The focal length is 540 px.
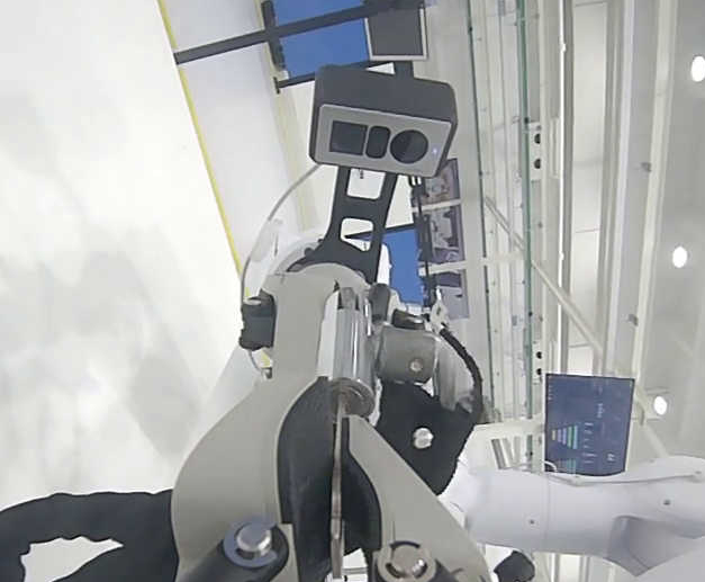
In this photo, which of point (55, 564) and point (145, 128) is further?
point (145, 128)

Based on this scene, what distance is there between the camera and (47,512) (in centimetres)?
22.6

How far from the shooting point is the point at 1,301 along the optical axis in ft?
0.989

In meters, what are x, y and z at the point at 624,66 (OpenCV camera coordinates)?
(2.113, -1.718, 4.648)

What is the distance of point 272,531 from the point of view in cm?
8.7

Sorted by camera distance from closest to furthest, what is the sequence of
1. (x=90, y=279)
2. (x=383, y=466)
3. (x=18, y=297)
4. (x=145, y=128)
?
(x=383, y=466), (x=18, y=297), (x=90, y=279), (x=145, y=128)

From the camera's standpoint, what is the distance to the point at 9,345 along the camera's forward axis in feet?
0.981

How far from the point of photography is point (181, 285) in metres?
0.554

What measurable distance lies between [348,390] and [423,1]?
2530 millimetres

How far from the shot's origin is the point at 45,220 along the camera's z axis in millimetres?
359

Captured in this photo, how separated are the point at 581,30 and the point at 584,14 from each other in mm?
120

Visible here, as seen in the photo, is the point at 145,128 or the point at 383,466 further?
the point at 145,128

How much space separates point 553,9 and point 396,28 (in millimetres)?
2980

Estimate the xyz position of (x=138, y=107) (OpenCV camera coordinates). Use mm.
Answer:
(-203, -173, 542)

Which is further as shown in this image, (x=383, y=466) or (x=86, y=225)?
(x=86, y=225)

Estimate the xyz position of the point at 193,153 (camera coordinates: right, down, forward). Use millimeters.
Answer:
(-185, -158, 663)

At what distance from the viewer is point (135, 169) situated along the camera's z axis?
1.667 feet

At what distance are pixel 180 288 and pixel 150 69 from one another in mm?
224

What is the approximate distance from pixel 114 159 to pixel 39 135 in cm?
9.6

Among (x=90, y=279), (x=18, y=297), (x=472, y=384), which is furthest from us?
(x=90, y=279)

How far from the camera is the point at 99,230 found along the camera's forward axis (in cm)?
42.4

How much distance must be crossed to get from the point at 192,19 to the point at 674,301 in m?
4.324

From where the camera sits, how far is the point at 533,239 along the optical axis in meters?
5.598
